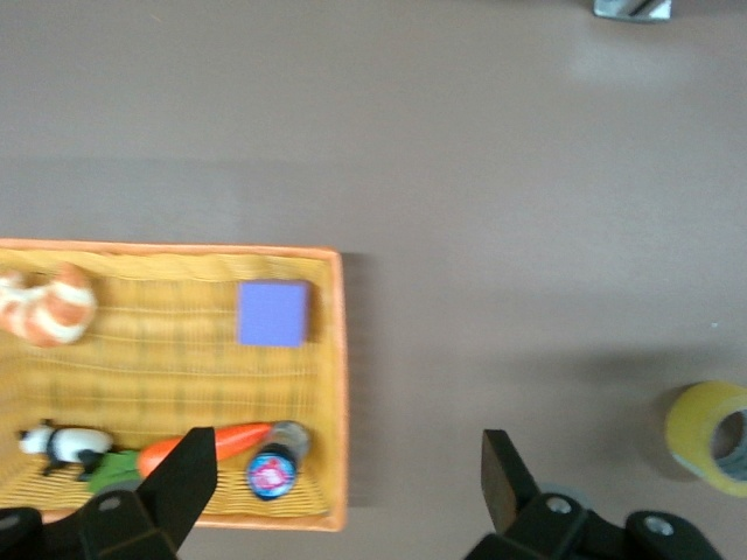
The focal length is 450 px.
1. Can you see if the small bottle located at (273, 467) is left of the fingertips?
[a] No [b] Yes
b
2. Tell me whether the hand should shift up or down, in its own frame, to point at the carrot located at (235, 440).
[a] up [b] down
b
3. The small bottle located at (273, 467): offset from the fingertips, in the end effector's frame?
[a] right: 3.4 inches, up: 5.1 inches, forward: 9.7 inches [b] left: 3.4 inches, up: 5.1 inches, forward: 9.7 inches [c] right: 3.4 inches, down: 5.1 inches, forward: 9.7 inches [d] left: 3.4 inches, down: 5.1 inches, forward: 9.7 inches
d
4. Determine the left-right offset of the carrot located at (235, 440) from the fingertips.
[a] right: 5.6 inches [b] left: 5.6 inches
b
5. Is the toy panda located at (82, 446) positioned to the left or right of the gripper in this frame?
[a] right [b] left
b
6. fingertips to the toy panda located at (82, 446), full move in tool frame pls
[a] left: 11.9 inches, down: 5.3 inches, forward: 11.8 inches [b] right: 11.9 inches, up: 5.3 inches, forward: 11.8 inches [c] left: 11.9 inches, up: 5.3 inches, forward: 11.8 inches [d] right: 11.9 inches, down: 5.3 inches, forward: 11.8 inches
a
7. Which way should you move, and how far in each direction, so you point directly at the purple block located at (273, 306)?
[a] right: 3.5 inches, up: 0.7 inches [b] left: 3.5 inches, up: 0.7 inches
b
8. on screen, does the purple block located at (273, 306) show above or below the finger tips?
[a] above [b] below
a
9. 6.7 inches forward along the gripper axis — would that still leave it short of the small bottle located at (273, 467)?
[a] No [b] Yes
b
